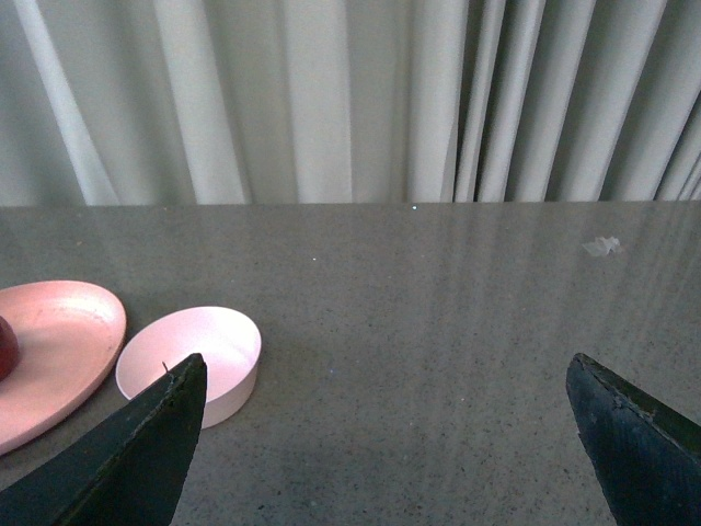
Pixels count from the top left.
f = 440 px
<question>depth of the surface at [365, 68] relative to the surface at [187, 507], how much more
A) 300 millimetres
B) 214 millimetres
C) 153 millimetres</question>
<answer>A) 300 millimetres</answer>
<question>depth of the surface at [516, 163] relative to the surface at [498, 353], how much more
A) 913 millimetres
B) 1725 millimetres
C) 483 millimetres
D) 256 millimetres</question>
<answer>D) 256 millimetres</answer>
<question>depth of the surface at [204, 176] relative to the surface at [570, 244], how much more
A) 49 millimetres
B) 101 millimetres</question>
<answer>B) 101 millimetres</answer>
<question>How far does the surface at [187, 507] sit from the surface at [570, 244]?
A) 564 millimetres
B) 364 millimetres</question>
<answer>A) 564 millimetres</answer>
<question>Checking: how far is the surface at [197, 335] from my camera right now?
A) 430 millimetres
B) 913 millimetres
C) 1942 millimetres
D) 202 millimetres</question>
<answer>A) 430 millimetres</answer>
